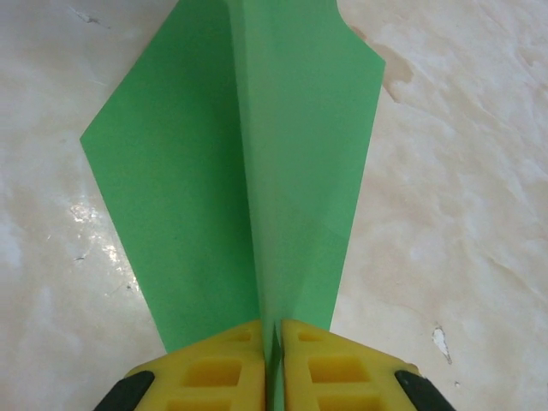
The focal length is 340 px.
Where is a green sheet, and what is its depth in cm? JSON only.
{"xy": [194, 186], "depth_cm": 11.3}
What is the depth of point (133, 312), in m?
0.097
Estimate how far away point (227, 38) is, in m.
0.141
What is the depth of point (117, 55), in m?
0.126
